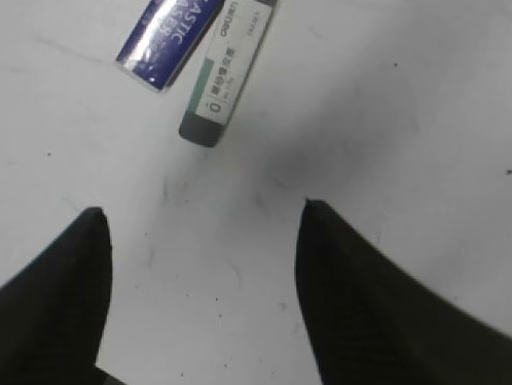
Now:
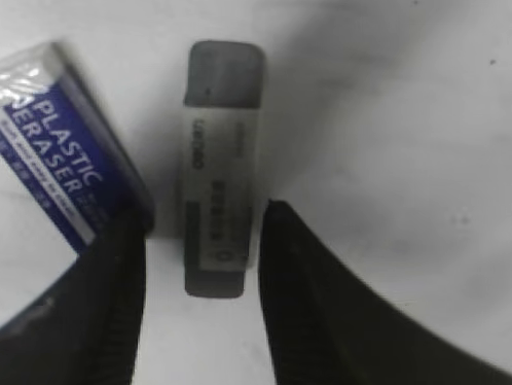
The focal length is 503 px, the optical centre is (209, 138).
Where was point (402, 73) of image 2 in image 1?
out of view
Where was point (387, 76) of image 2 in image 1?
out of view
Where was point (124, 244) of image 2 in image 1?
on the gripper
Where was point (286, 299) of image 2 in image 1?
on the gripper
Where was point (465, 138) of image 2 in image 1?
out of view
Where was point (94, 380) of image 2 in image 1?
on the gripper
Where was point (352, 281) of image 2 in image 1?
on the gripper
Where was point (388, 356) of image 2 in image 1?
on the gripper
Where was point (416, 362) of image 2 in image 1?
on the gripper
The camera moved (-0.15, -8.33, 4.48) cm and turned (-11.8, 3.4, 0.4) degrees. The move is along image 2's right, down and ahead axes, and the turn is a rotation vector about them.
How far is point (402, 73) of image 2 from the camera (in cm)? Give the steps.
Match in image 1: out of view, so can't triangulate
Depth ≈ 10.2 cm
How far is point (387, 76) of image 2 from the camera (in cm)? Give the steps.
Match in image 1: out of view, so can't triangulate
Depth ≈ 10.3 cm
